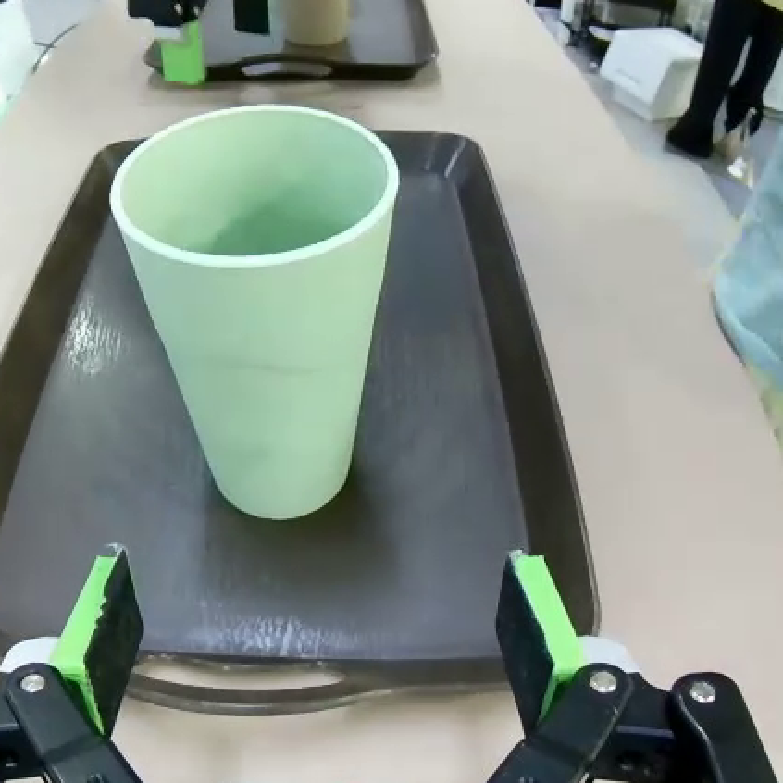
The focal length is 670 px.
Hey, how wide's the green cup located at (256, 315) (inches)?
Around 2.9 in, I'd say.
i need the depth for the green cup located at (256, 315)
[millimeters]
About 182 mm from the camera.
